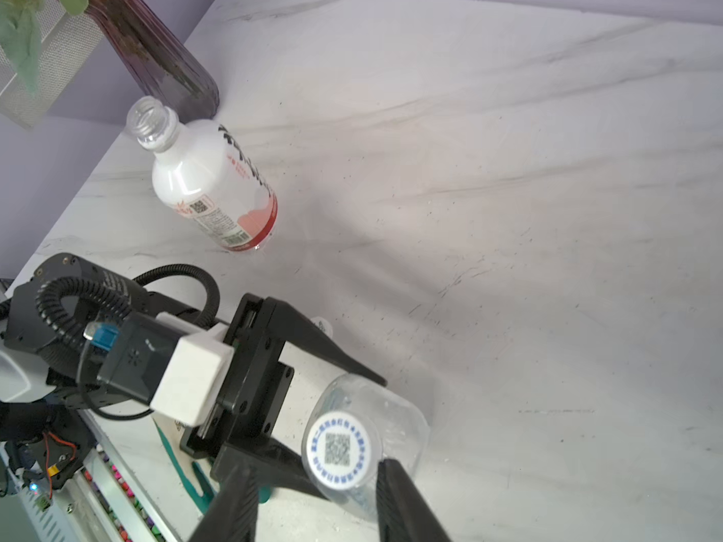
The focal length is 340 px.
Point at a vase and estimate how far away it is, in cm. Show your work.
Position in the image: (164, 67)
Edges: (128, 70), (171, 32)
Span in pixels = √((171 − 128)² + (70 − 32)²) = 57 px
Physical span ≈ 7.5 cm
Distance from the camera = focal length × physical span ÷ span in pixels = 340 × 7.5 ÷ 57 = 44.7 cm
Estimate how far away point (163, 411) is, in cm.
14.1
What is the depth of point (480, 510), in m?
0.287
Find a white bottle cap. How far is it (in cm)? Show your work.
Position in the image: (341, 460)
Edges: (307, 466), (368, 435)
Span in pixels = √((368 − 307)² + (466 − 435)²) = 68 px
Physical span ≈ 3.0 cm
Distance from the camera = focal length × physical span ÷ span in pixels = 340 × 3.0 ÷ 68 = 15.0 cm
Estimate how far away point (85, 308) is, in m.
0.199
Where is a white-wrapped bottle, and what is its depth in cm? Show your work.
Position in the image: (208, 184)
Edges: (164, 202), (235, 141)
Span in pixels = √((235 − 164)² + (202 − 141)²) = 94 px
Physical span ≈ 7.0 cm
Distance from the camera = focal length × physical span ÷ span in pixels = 340 × 7.0 ÷ 94 = 25.3 cm
